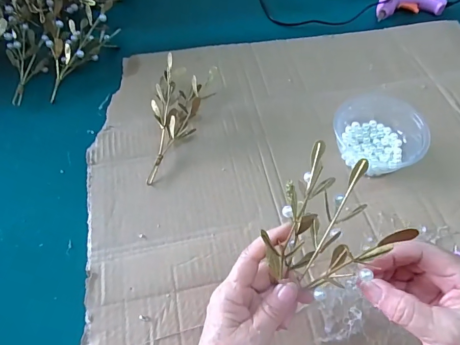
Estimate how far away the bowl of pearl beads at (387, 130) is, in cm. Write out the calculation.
Endpoints: (334, 133), (430, 133)
Real span ≈ 12.0 cm
Apparent span = 430 − 334 = 96 px
Focal length ≈ 370 px
Distance from the camera = focal length × real span / apparent span = 370 × 12.0 / 96 = 46.2 cm
